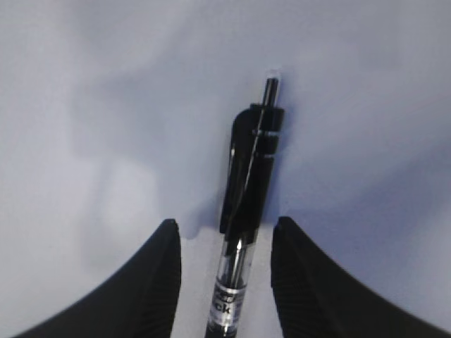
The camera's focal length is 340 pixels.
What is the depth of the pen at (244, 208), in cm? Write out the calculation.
Actual span ≈ 1.4 cm
Edge pixels: (223, 204), (263, 212)
Span in the image = √((263 − 223)² + (212 − 204)²) = 41 px
Depth = focal length × actual span / span in the image = 340 × 1.4 / 41 = 11.6 cm
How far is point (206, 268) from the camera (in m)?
0.136
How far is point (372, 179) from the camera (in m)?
0.120
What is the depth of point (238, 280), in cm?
12.5
